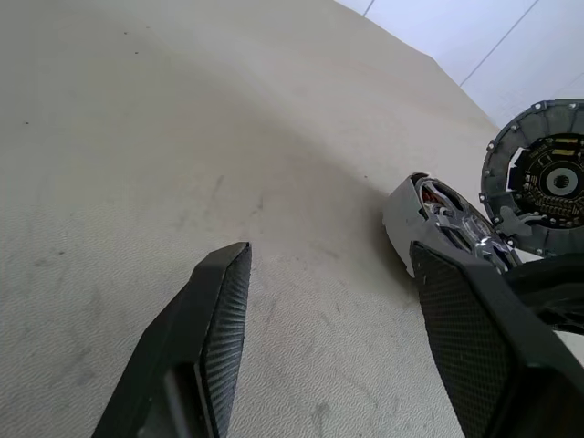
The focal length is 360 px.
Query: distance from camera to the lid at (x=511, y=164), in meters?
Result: around 0.192 meters
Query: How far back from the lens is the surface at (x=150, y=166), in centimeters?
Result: around 15.5 centimeters
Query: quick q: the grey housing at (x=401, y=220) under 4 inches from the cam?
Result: no
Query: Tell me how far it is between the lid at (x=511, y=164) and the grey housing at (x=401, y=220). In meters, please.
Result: around 0.066 meters
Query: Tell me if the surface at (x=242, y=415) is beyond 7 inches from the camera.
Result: no
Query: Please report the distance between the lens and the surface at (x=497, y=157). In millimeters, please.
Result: around 197 millimeters
